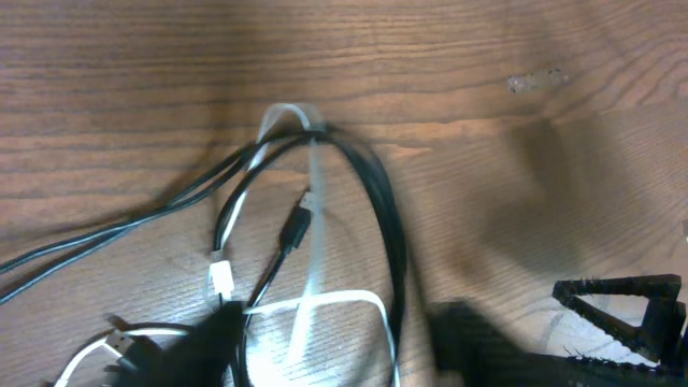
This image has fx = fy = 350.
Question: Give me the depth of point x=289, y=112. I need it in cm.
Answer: 25.0 centimetres

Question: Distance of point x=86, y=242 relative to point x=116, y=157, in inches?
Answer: 2.1 inches

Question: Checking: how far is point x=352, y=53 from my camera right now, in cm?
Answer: 26.9 centimetres

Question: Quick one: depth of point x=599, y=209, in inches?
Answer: 14.5 inches

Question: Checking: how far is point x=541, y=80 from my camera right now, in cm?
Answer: 34.3 centimetres

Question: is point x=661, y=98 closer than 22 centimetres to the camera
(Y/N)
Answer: N

